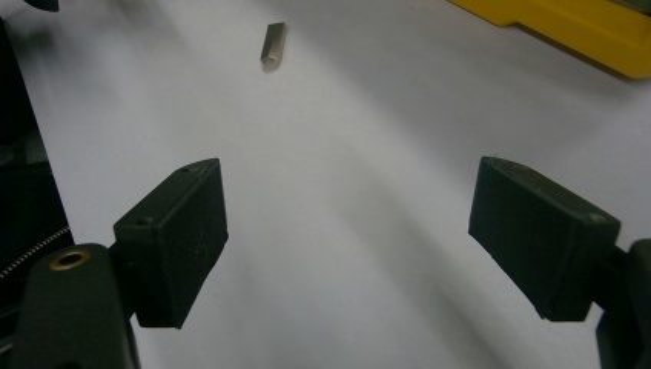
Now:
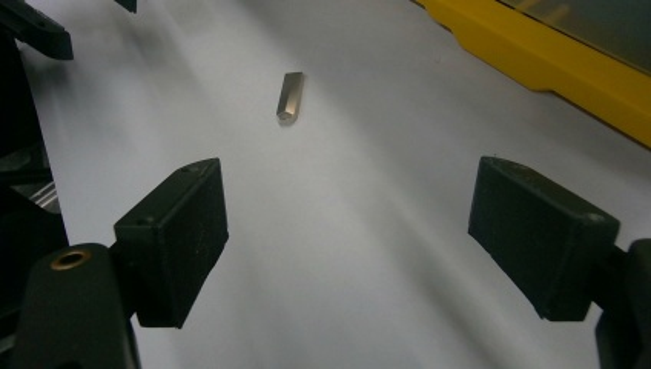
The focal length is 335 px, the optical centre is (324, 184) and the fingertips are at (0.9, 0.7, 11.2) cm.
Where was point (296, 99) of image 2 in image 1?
[279, 46]
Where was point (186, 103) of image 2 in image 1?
[173, 59]
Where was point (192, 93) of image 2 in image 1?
[178, 51]
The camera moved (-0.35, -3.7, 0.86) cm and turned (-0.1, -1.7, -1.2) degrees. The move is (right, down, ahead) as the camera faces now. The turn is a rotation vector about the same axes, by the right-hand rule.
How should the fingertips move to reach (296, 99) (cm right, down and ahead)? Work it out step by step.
In image 1: (279, 46)
Lens distortion: small
Corrected for the turn = (279, 46) rotated by (0.1, 1.7, 1.2) degrees = (292, 45)
Disparity in y = 45 - 99 = -54 px
Pixels from centre = 45 - 184 = -139 px
Depth = (focal length * move down - pixels from centre * move ahead) / disparity = (335 * (-3.7) - (-139) * 0.86) / (-54) = (-1239.5 - (-119.54)) / (-54) = -1119.96 / (-54) = 20.7 cm
Right of the camera = (x - centre x) * depth / focal length = (296 - 324) * 20.7 / 335 = -1.7 cm
Down from the camera = (y - centre y) * depth / focal length = (99 - 184) * 20.7 / 335 = -5.3 cm
Offset = (right, down, depth) - fingertips = (-1.7, -5.3, 20.7) - (0.9, 0.7, 11.2) = (-2.6, -6.0, 9.5) cm
Between the fingers? no
